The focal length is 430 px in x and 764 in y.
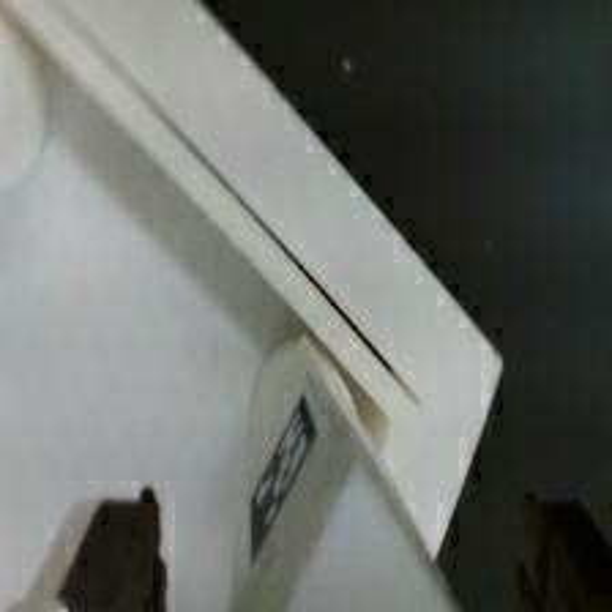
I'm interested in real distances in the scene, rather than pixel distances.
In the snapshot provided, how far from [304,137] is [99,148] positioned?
6.9cm

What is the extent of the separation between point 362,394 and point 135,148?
0.085m

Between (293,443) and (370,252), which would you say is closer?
(293,443)

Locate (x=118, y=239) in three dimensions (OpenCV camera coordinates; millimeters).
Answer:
(-63, -11, 142)

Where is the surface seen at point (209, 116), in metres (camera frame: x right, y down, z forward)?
(-0.028, -0.028, 0.117)

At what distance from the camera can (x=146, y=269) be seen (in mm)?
144

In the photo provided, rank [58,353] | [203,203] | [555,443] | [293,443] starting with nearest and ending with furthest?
[293,443] < [203,203] < [58,353] < [555,443]

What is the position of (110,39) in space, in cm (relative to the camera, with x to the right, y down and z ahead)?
(-5.2, -3.8, 11.3)

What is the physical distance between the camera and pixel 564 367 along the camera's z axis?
17.0cm

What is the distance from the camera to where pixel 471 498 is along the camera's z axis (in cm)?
16.8

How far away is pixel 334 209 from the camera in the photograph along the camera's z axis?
0.124m

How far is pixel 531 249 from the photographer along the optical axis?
0.165 metres

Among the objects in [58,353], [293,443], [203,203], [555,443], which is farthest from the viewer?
[555,443]

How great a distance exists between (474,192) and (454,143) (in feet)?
0.042

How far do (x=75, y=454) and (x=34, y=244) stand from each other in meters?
0.041

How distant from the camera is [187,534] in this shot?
0.152 metres

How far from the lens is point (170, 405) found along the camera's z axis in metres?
0.148

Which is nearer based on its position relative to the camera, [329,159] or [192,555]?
[329,159]

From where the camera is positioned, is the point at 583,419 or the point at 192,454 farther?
the point at 583,419

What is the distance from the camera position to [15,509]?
0.144 metres

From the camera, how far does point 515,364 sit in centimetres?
16.7

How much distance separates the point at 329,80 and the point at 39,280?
102 mm

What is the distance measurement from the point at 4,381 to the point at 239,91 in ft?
0.314
